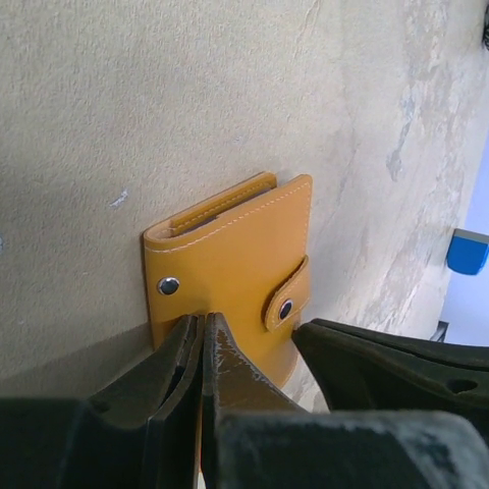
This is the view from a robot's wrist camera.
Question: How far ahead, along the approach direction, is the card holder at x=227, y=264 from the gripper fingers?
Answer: 1.6 cm

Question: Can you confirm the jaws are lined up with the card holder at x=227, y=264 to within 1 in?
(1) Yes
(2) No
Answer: (1)

